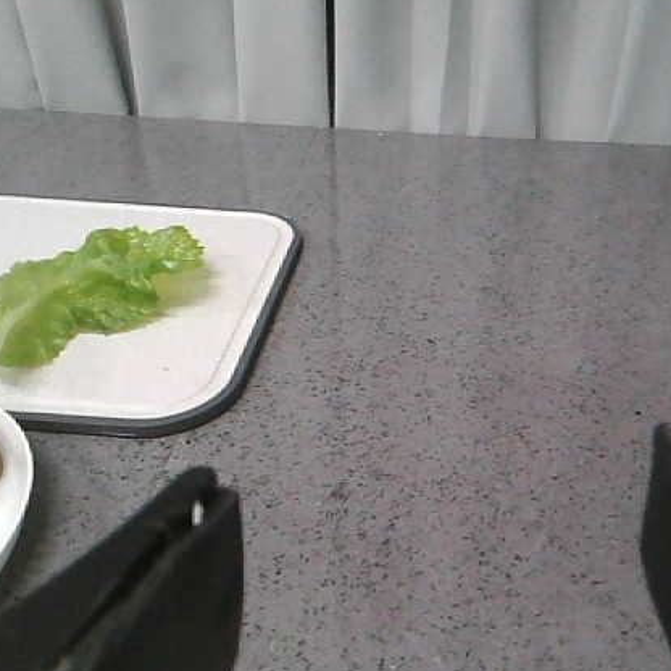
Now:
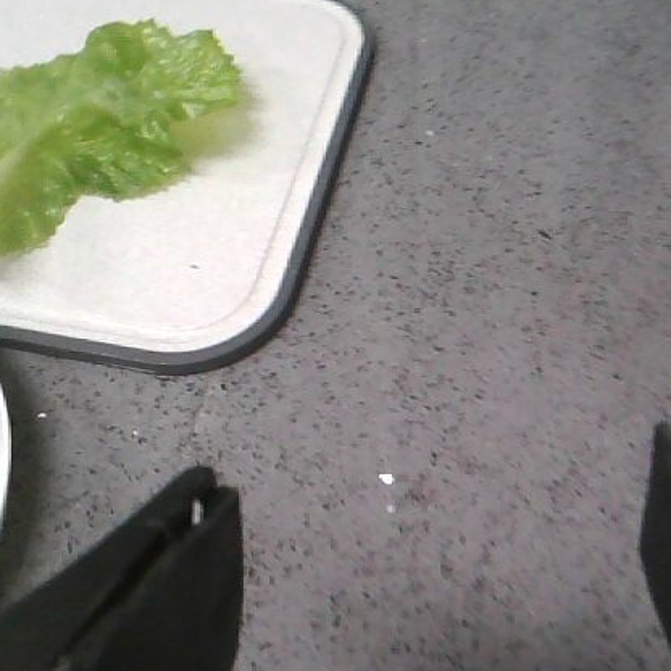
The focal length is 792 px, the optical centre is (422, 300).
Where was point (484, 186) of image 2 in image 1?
[385, 316]
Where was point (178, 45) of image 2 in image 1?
[157, 234]
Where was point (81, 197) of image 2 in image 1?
[79, 334]
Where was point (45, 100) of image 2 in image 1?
[54, 274]
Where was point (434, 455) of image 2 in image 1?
[351, 471]
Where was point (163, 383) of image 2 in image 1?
[141, 443]
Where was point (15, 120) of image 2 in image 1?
[31, 285]
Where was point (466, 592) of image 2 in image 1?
[378, 554]
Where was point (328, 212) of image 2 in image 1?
[267, 336]
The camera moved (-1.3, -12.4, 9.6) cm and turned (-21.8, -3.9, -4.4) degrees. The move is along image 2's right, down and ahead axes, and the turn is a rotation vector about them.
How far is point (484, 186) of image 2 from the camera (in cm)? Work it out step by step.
Same point in image 1: (385, 316)
Lens distortion: small
Without the rotation = (385, 316) rotated by (21.8, 3.9, 4.4) degrees = (450, 1)
Shift in y = 1 - 186 = -185 px
Pixels from centre = 1 - 300 = -299 px
Depth = (focal length * move down - pixels from centre * move ahead) / shift = (792 * (-12.4) - (-299) * 9.6) / (-185) = (-9820.8 - (-2870.4)) / (-185) = -6950.4 / (-185) = 37.6 cm
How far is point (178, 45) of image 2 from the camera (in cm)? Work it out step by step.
Same point in image 1: (157, 234)
Lens distortion: small
Without the rotation = (157, 234) rotated by (21.8, 3.9, 4.4) degrees = (208, -112)
Shift in y = -112 - 45 = -157 px
Pixels from centre = -112 - 300 = -412 px
Depth = (focal length * move down - pixels from centre * move ahead) / shift = (792 * (-12.4) - (-412) * 9.6) / (-157) = (-9820.8 - (-3955.2)) / (-157) = -5865.6 / (-157) = 37.4 cm
